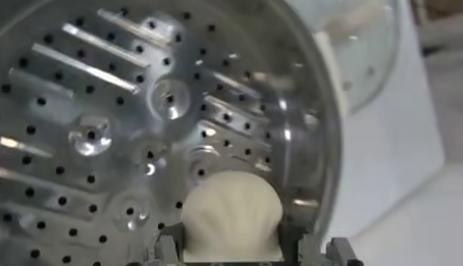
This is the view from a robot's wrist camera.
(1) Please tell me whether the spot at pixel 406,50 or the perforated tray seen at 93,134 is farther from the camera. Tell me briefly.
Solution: I think the spot at pixel 406,50.
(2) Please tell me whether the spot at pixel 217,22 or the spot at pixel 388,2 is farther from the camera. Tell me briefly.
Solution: I think the spot at pixel 388,2.
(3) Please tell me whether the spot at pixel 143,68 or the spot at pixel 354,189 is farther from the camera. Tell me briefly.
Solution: I think the spot at pixel 354,189.
